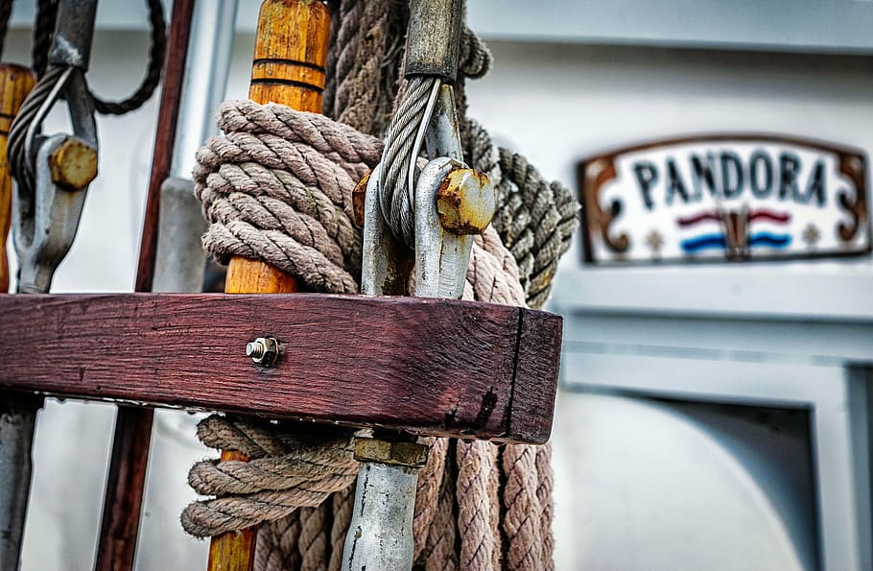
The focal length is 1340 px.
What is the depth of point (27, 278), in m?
0.868
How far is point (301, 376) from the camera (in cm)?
65.1
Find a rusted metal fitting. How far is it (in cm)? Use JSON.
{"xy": [390, 452], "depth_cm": 67.5}
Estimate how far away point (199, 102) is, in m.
0.990
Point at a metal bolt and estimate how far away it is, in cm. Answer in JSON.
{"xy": [465, 202], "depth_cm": 65.5}
